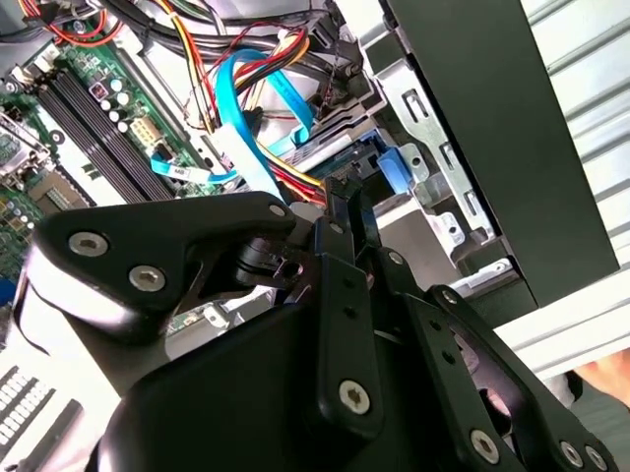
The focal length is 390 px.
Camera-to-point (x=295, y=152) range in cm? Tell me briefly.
It's roughly 20.9cm from the lens.
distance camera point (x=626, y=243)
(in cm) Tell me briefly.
Somewhere near 34.4cm.
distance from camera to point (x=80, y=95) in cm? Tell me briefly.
27.9cm from the camera.
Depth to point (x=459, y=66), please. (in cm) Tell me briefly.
It's roughly 12.9cm from the lens.
